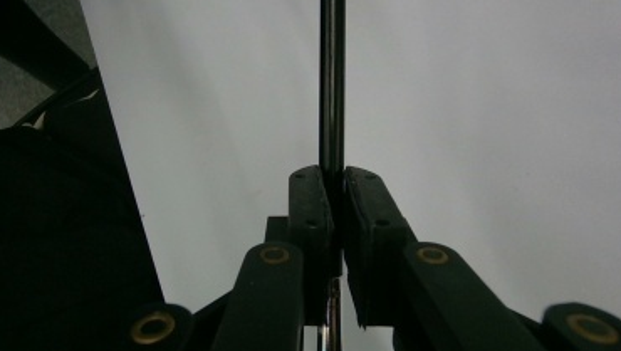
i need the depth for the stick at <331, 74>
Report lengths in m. 0.086 meters
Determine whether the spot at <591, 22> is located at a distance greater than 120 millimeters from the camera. yes
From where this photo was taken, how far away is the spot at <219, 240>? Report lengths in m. 0.204 meters
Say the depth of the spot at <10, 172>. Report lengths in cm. 26.5 centimeters
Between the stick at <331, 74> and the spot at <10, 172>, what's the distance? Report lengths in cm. 29.1 centimeters
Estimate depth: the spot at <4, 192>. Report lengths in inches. 10.0 inches
